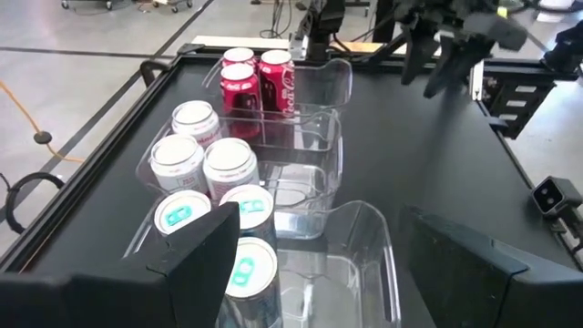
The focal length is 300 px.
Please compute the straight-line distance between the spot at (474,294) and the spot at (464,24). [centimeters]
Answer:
Estimated: 31 centimeters.
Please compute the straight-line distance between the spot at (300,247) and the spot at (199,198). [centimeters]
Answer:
Estimated: 17 centimeters.
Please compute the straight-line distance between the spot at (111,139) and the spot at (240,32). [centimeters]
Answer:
Estimated: 281 centimeters.
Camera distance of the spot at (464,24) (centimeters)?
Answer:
Approximately 29 centimeters.
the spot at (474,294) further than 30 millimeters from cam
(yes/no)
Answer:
yes
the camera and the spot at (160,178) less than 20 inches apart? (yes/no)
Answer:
yes
